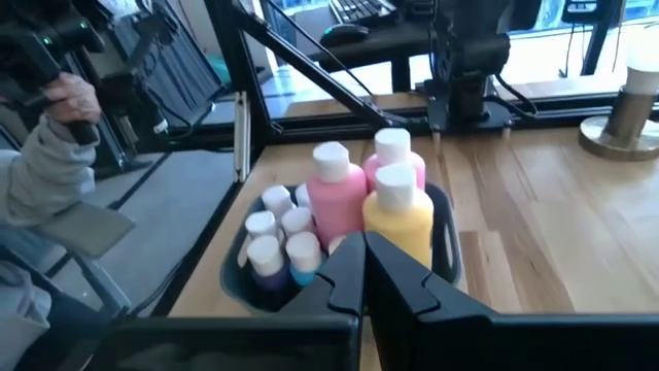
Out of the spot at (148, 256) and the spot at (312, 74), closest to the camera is the spot at (312, 74).
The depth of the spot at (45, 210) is 557 millimetres.
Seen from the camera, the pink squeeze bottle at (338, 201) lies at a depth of 254 millimetres.
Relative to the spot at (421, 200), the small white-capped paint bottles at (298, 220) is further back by 70 millimetres.
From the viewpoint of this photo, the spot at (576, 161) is 453 millimetres away.
